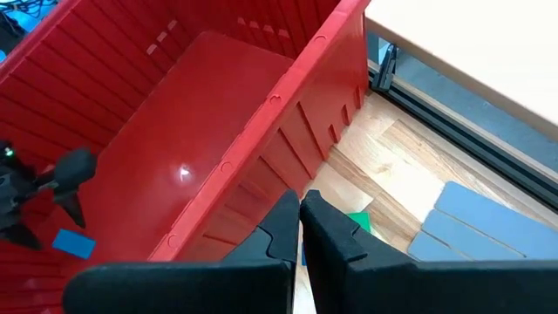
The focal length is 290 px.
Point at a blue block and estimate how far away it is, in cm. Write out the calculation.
Position in the image: (76, 244)
Endpoints: (56, 237), (92, 250)
Span in pixels = √((92 − 56)² + (250 − 237)²) = 38 px
Real span ≈ 6.3 cm
Distance = focal length × real span ÷ span in pixels = 290 × 6.3 ÷ 38 = 48.1 cm
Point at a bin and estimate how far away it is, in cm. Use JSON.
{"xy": [206, 90], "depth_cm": 53.0}
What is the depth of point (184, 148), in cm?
49.1
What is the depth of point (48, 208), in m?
0.515
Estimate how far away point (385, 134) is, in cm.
40.5
